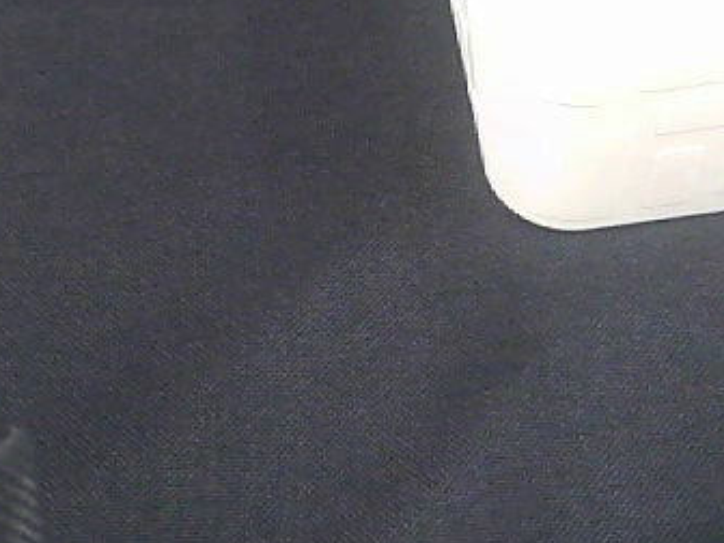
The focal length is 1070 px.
Checking: how far is the spot at pixel column 703, row 44 from my camera right now (m)? Number only. 0.29
Checking: how far is the spot at pixel column 171, row 436 from my camera right now (m)? Number only. 0.36
Checking: how far is the spot at pixel column 330, row 352 from my camera right now (m)? Number only. 0.37
Checking: how far is the spot at pixel column 701, row 339 from my camera right now (m)? Number only. 0.36
Checking: how far is the spot at pixel column 143, row 162 from my camera right now (m)? Number only. 0.43
Checking: how far is the spot at pixel column 371, row 490 from my camera right now (m)? Number only. 0.34
From where this photo was taken, how far away is the spot at pixel column 240, row 162 (m)? Number only. 0.42
Roughly how far is the spot at pixel column 703, row 44 from the spot at pixel column 240, row 162 in the actual scene (m)? Number only. 0.20
